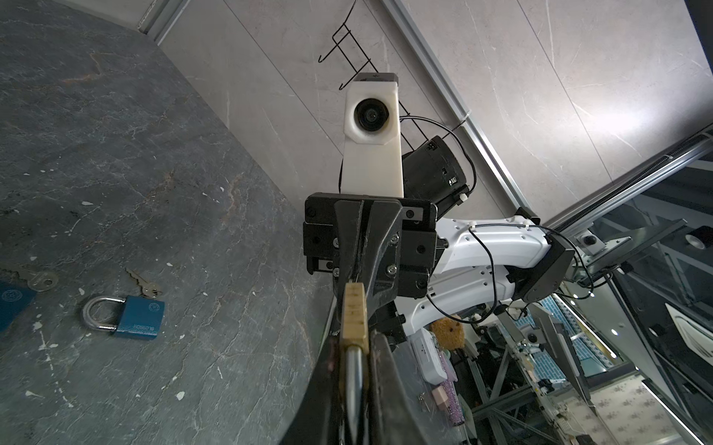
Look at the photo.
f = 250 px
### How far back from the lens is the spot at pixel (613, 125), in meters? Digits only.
0.596

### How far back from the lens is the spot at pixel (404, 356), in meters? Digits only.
0.688

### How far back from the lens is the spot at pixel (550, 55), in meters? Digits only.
0.563

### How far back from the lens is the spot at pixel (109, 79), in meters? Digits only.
0.411

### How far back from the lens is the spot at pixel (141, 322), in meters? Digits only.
0.251

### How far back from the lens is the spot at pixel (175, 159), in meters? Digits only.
0.430

